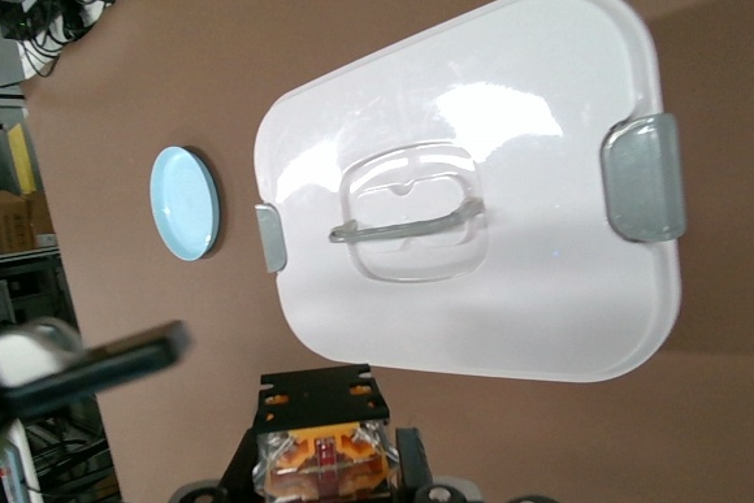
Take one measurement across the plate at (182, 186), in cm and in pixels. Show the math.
Actual size ≈ 18.5 cm
Edges: (184, 148), (184, 259)
Apparent size = 259 − 148 = 111 px
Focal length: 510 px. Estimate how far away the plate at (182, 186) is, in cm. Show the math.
Depth = focal length × actual size / apparent size = 510 × 18.5 / 111 = 85.0 cm
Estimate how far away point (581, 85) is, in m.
0.27
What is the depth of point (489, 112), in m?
0.31
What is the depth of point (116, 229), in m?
1.03
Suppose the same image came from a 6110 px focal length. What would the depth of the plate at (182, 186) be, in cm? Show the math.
Depth = focal length × actual size / apparent size = 6110 × 18.5 / 111 = 1018.3 cm
